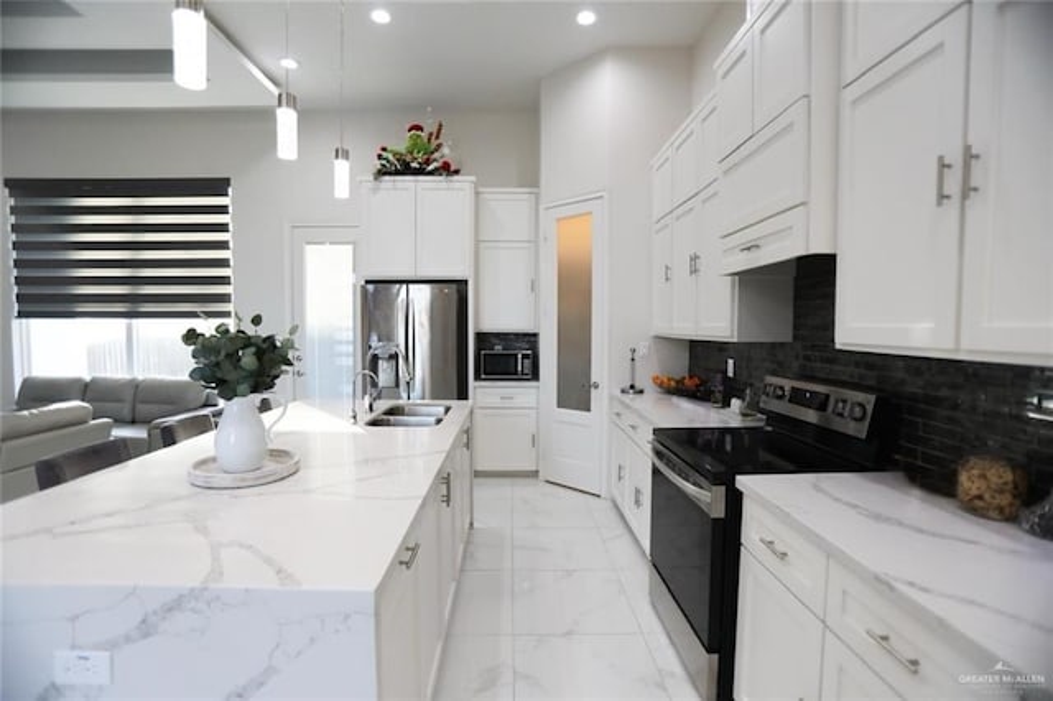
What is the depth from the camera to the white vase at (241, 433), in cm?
147.6
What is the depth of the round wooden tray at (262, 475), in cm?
147.5
